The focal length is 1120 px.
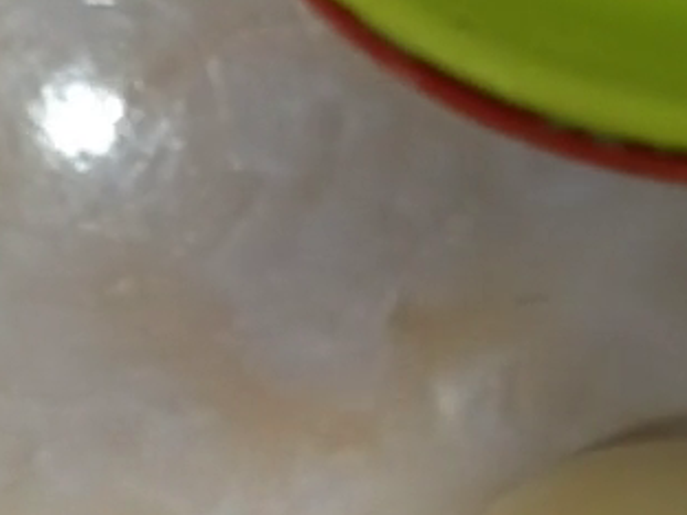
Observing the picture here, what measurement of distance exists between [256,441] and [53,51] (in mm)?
65

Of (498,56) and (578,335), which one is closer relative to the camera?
(498,56)

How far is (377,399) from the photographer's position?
16.2 cm

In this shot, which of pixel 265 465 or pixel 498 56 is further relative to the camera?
pixel 265 465

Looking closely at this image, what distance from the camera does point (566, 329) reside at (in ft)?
0.518

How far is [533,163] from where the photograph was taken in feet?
0.514

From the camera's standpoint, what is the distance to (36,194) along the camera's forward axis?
6.49 inches

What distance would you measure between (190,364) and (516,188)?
0.054 m

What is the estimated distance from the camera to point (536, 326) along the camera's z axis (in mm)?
158

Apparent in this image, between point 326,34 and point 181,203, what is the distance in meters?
0.032

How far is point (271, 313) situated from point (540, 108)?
0.258 feet

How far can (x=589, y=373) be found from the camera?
6.22 inches

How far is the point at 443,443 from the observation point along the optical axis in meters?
0.161

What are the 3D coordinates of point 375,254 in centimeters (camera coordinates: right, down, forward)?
(0.5, 0.0, 16.0)

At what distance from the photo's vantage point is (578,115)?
0.292ft

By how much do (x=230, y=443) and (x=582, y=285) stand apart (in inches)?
2.21

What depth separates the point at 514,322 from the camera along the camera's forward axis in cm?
15.9

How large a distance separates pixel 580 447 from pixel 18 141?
0.094 metres

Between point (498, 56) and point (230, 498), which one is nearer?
point (498, 56)

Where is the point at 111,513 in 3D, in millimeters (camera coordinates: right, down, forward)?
(-36, 39, 168)

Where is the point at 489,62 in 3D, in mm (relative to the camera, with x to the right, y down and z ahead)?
(12, -16, 89)
